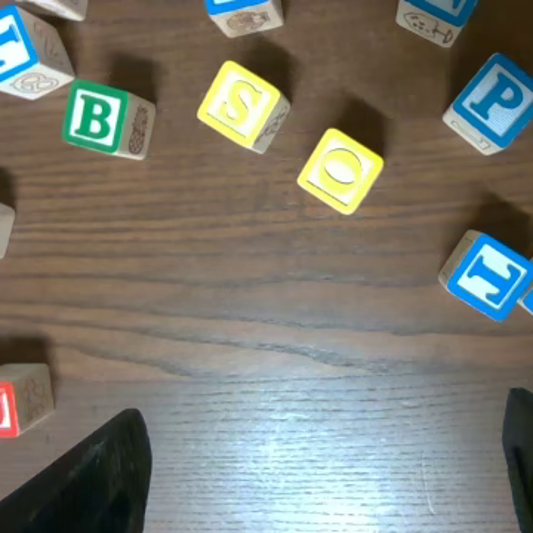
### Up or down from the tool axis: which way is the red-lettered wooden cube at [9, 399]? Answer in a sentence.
Go down.

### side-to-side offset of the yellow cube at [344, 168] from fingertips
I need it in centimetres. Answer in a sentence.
I'd say 1.3 cm right.

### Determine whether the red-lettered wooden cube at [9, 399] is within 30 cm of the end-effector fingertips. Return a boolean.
True

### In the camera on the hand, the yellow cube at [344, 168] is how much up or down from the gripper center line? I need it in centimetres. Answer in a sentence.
That's 2.1 cm up, gripper frame.

